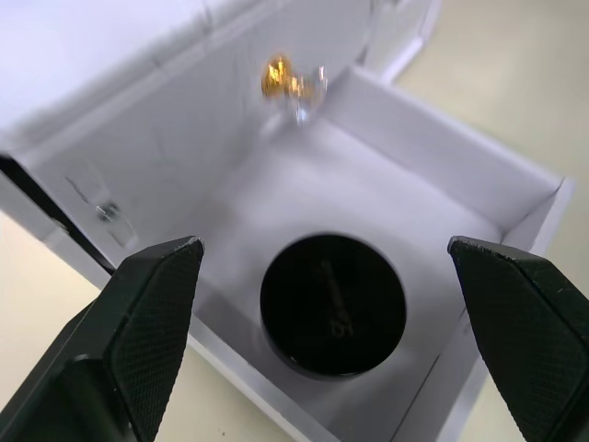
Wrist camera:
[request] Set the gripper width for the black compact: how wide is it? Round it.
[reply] 5 centimeters
